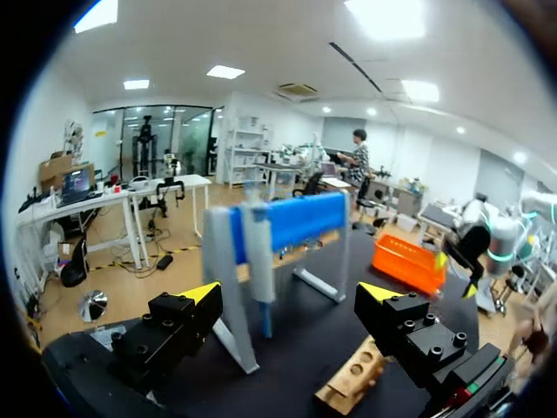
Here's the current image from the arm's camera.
Give me the range from the camera to the pipette near <258, 269>. Answer in a sentence.
That's 0.7 ft.
What's the distance from my viewpoint to pixel <313, 183>? Answer in a sentence.
Pixel <313, 183> sits about 5.7 ft away.
Given 0.3 ft, is pixel <404, 335> nearer the camera than that?
yes
What's the depth of pixel <184, 95> in this frame? Answer in a sentence.
The camera is 12.3 ft from pixel <184, 95>.
